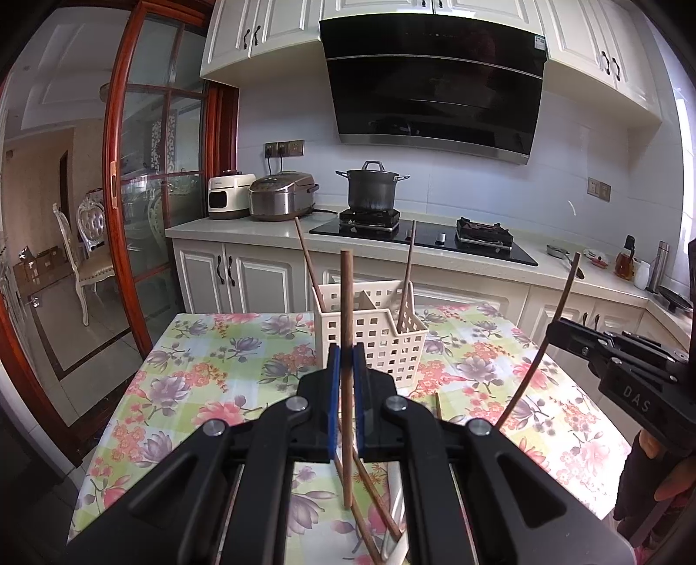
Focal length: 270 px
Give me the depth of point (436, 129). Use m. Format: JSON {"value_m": 0.983}
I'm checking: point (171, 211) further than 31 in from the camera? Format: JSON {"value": true}
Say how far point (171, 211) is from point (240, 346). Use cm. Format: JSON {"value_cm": 125.0}
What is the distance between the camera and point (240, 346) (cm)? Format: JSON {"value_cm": 46.6}
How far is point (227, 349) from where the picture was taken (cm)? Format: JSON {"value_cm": 45.3}
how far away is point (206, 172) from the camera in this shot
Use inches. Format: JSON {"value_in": 54.7}
